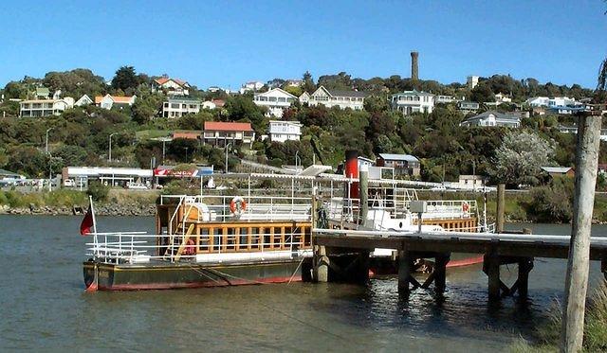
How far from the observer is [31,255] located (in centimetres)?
4750

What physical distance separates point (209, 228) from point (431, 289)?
10048mm

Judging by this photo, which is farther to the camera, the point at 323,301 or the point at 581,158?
the point at 323,301

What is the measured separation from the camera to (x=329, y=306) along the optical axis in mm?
30672

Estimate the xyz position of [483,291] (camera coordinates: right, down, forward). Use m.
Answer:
(7.83, 5.04, 35.78)

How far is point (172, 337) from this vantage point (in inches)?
1008

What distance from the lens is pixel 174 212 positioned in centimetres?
3494

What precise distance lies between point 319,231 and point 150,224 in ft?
134

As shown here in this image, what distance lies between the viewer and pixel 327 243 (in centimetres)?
3572

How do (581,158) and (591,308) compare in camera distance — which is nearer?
(581,158)

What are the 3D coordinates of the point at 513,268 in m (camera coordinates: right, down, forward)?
(11.74, 5.14, 45.91)

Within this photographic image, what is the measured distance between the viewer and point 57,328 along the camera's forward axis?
2661 centimetres

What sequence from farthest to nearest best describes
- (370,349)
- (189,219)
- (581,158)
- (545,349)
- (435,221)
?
(435,221) > (189,219) > (370,349) > (545,349) > (581,158)

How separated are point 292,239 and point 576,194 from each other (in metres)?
21.5

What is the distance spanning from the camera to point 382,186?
44.2 metres

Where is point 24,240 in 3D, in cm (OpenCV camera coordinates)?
(-1923, 444, 5656)

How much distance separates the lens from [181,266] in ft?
107

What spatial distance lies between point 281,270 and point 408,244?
595 cm

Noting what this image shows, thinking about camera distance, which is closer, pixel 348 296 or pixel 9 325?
pixel 9 325

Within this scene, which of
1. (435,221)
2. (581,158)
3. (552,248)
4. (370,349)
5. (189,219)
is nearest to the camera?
(581,158)

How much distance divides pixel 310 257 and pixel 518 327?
37.8ft

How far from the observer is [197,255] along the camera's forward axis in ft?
112

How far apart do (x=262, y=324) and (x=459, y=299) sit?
971cm
